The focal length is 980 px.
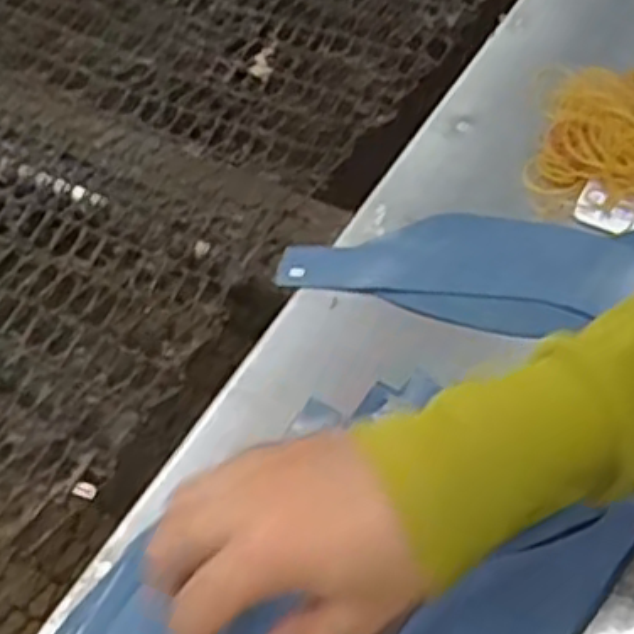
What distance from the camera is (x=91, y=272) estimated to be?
2.020 ft

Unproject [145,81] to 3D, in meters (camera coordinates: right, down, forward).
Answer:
(-0.120, -0.168, 0.725)

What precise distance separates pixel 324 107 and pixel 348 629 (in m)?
0.434

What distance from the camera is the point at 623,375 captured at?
33.2 cm

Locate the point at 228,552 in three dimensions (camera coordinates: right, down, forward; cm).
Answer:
(-2.8, 7.9, 33.2)

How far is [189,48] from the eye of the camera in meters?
0.757

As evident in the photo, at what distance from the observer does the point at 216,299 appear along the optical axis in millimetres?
591

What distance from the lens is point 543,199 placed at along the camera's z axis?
1.889ft

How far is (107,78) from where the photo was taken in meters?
0.732

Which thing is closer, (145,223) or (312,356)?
(312,356)

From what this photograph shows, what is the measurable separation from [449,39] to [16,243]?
33.7 centimetres

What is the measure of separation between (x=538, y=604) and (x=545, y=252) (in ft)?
0.695

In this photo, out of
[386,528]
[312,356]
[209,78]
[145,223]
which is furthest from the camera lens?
[209,78]

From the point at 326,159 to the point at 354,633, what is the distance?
0.375m

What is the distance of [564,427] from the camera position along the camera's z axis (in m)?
0.334

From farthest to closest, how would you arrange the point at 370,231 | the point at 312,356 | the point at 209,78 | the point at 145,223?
the point at 209,78, the point at 145,223, the point at 370,231, the point at 312,356

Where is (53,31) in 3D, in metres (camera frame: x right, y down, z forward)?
(-0.193, -0.213, 0.766)

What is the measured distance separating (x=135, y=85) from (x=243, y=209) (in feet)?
0.510

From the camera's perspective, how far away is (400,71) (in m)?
0.703

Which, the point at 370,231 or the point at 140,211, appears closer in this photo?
the point at 370,231

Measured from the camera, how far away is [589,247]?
0.556 metres

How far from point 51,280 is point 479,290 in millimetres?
259

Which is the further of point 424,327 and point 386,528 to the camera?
point 424,327
